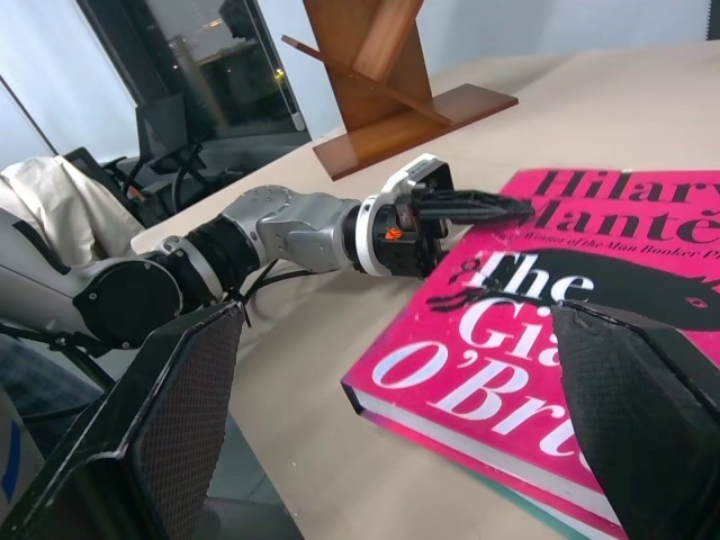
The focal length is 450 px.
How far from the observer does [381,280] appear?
39.3 centimetres

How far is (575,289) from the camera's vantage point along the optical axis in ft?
0.755

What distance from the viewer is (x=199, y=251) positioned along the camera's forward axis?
0.346m

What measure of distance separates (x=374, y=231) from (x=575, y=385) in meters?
0.249

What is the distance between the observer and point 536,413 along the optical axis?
18.2 centimetres

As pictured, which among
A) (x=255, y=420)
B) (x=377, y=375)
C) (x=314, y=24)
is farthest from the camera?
(x=314, y=24)

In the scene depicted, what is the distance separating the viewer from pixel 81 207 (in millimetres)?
1419

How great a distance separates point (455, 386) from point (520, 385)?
0.029 m

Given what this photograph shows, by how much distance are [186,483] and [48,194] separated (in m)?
1.617

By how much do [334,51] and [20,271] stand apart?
58.4 centimetres

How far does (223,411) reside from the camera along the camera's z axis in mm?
87

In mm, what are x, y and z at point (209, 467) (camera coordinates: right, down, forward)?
(-25, 34, 78)

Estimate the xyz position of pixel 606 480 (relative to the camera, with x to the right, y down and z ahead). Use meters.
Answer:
(0.045, 0.037, 0.077)

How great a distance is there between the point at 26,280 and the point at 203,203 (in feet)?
1.583

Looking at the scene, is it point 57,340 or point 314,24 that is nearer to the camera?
point 57,340

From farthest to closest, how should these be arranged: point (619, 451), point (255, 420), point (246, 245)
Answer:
point (246, 245) → point (255, 420) → point (619, 451)

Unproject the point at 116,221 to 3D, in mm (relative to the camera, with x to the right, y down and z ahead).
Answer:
(-792, -170, 1483)

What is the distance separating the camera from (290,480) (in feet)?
0.856

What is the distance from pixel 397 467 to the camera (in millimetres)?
244

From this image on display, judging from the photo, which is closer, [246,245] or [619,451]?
[619,451]

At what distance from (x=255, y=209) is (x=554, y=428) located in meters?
0.286

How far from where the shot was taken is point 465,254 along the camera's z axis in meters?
0.284

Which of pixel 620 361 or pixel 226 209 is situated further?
pixel 226 209
